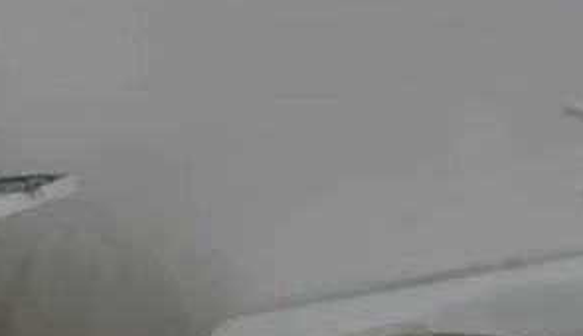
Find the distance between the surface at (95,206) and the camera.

31.2 in.

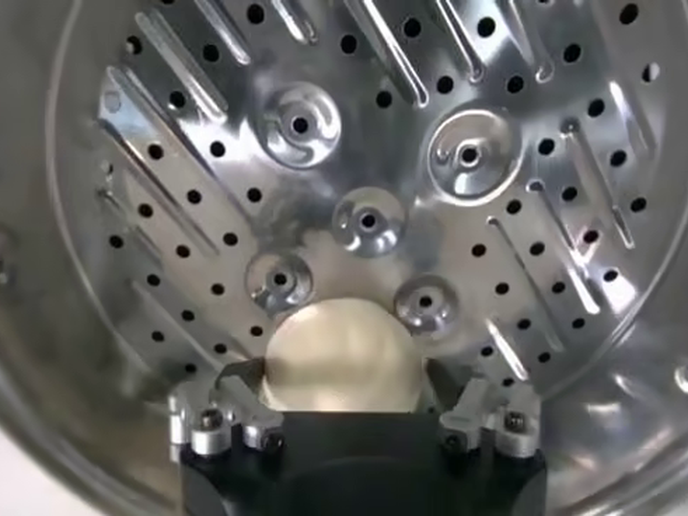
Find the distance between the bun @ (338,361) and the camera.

8.8 in.

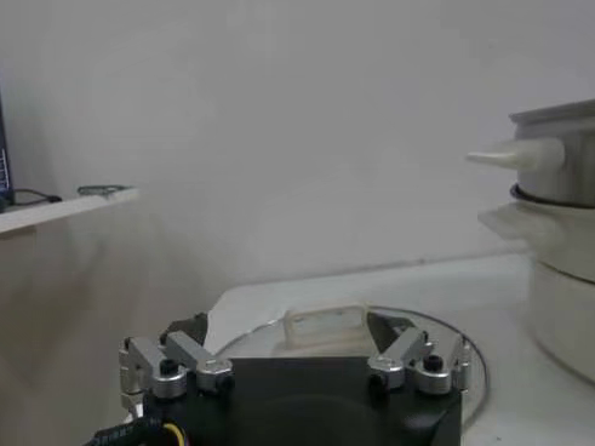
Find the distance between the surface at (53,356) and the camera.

32.5 in.

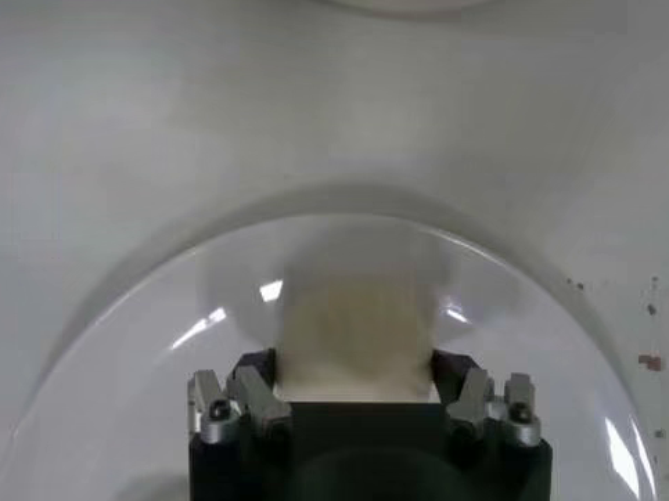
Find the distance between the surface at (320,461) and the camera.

5.3 in.

